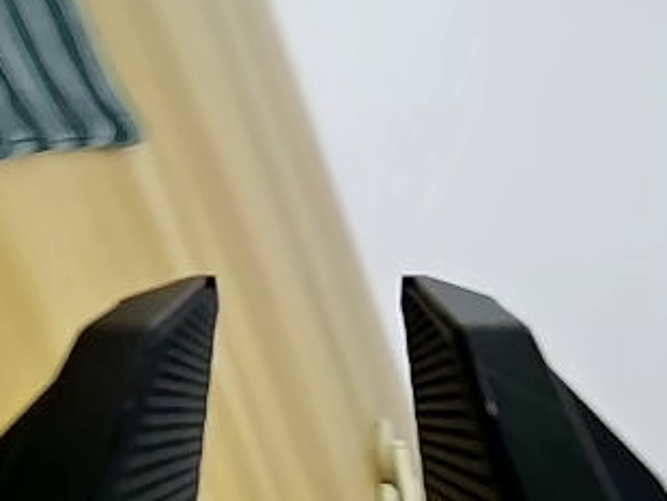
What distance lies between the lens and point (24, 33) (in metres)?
0.253

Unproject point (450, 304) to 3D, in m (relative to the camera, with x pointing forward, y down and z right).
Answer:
(0.082, 0.007, 0.014)

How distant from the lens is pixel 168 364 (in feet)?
0.232

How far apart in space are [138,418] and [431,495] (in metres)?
0.038

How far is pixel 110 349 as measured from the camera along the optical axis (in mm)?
69

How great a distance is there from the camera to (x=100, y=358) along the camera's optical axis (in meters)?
0.068

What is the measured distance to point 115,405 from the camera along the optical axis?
0.062 metres

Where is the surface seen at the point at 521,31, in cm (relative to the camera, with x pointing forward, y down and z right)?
(59.5, -19.1, 16.1)

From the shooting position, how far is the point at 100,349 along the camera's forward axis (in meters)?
0.069

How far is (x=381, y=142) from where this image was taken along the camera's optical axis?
63.1 centimetres

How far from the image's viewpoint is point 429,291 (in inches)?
3.45

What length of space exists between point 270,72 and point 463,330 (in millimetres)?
529

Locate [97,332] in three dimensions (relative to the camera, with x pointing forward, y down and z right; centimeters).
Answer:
(7.2, 0.9, -2.7)

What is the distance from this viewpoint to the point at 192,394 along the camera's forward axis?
8.0 centimetres
